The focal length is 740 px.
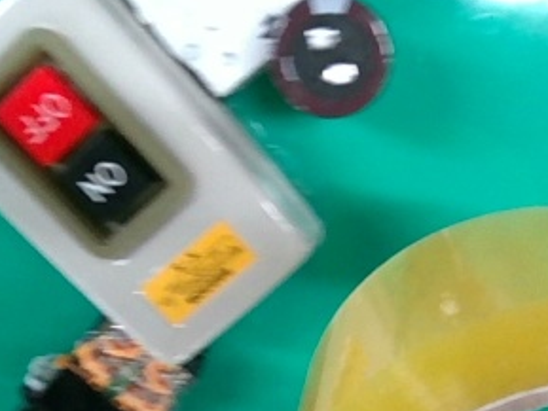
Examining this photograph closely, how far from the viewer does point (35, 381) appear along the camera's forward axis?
0.770 ft

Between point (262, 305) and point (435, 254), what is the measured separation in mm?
129

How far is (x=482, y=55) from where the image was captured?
0.759 feet

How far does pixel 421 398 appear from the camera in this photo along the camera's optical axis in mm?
103

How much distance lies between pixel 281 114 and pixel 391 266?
0.364 ft

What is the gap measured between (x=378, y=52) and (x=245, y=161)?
0.147 feet

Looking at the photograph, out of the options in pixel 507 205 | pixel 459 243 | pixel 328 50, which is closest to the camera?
pixel 459 243

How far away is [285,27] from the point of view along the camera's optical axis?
189mm

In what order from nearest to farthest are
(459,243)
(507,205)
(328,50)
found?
1. (459,243)
2. (328,50)
3. (507,205)

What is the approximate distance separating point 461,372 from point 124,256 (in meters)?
0.117

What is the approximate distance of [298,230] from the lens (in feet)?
0.655

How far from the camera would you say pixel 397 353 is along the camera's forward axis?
0.105 meters

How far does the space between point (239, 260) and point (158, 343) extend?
33 millimetres

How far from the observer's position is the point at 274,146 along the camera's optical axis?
240mm

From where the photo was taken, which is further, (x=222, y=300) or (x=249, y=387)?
(x=249, y=387)

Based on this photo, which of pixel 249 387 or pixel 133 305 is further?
pixel 249 387

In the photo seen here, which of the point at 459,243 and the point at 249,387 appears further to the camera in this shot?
the point at 249,387

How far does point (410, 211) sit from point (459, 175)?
20 millimetres

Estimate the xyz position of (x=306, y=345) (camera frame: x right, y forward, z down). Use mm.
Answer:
(11, 253, 49)

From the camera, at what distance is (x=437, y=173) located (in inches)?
9.42

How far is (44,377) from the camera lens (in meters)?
0.235

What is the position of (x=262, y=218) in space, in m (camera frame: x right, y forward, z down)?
(-0.002, 0.197, 0.004)

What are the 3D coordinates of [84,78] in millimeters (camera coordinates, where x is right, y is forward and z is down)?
(-45, 190, -30)
